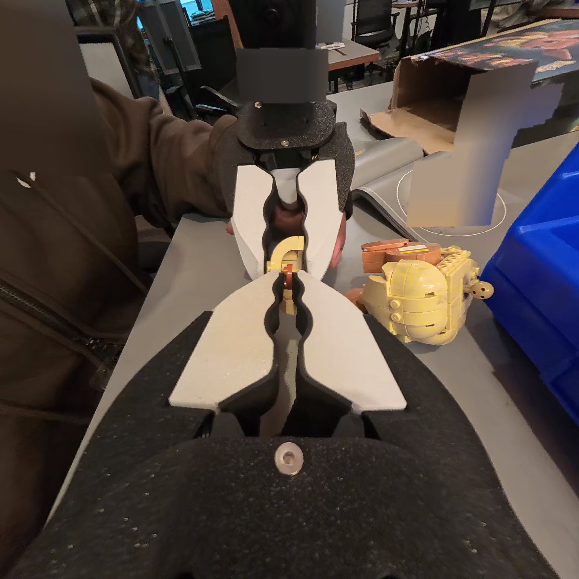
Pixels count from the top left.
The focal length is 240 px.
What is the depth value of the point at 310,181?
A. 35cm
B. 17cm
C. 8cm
B. 17cm
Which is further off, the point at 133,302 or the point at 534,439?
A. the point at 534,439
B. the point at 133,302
B. the point at 133,302
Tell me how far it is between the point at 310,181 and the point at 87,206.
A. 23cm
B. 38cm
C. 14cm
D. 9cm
A. 23cm
